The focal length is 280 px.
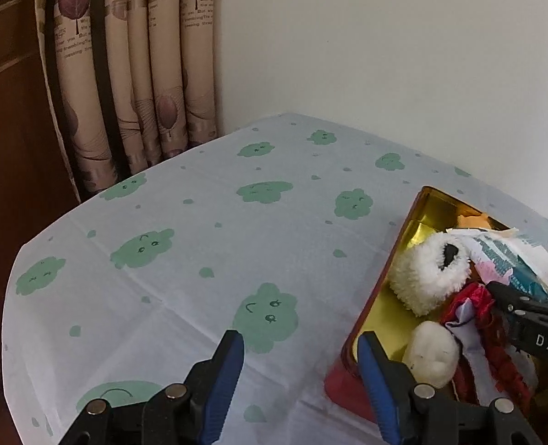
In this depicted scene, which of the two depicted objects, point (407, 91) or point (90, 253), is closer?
point (90, 253)

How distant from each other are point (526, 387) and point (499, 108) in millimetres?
431

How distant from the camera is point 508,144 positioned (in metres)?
0.348

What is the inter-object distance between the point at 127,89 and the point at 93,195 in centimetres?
25.6

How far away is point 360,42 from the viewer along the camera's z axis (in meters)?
0.434

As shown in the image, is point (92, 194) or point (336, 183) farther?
point (92, 194)

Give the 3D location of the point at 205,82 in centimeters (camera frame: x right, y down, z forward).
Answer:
(-18.3, -37.0, 66.0)

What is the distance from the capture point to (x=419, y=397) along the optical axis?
2.38 inches

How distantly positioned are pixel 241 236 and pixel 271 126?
12.31 inches

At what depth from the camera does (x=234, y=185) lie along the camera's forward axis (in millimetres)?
341

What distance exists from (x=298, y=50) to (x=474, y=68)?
1.139 feet

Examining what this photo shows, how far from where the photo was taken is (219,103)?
737 millimetres

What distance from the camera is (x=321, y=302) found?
0.210 m

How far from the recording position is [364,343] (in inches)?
3.79

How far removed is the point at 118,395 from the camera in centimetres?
13.5

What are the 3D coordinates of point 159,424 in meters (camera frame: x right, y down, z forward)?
(-0.031, 0.050, 0.054)

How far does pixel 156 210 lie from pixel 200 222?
0.186 ft

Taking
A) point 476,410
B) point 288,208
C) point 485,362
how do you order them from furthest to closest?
point 288,208
point 485,362
point 476,410

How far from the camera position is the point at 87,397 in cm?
12.9

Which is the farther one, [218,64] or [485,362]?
[218,64]

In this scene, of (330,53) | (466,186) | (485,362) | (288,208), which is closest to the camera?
(485,362)

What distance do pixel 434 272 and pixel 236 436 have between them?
0.174 metres

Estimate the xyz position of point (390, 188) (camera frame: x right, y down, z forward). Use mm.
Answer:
(157, -50, 361)
